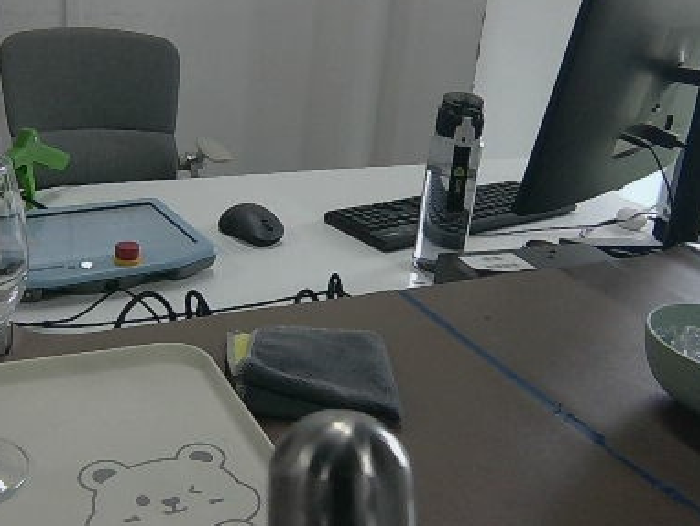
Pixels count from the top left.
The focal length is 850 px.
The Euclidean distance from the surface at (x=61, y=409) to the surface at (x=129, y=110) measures 162.5 cm.
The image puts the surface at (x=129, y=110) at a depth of 208.3 cm.
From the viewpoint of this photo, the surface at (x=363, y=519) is 11.5 cm away.
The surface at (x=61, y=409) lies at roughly 57.1 cm from the camera.
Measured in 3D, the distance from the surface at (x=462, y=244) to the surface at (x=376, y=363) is 50.9 cm.
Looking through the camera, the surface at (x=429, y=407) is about 63.9 cm away.
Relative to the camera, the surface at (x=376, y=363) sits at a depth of 66.4 cm.
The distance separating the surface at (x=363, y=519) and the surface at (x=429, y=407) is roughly 53.2 cm.
